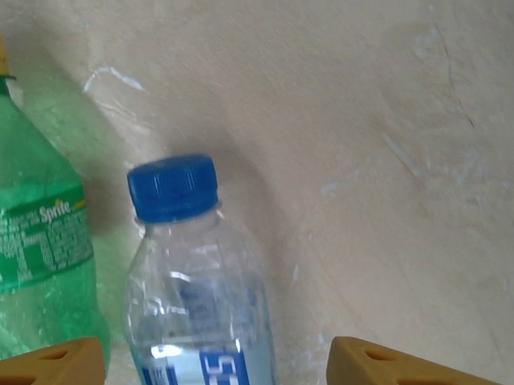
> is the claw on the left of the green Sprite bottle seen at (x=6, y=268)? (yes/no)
No.
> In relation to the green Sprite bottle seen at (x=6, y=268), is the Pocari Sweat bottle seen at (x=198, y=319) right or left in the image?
Right.
